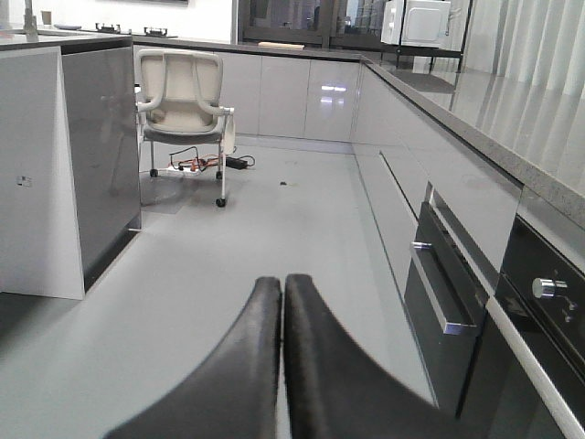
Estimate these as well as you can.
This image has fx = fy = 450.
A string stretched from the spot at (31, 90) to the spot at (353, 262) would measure 144 cm.
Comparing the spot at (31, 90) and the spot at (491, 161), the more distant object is the spot at (31, 90).
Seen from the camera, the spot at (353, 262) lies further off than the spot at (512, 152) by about 125 cm.
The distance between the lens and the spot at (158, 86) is 237 cm.
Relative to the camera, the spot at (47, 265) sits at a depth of 166 cm.
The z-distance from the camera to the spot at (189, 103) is 245 cm.
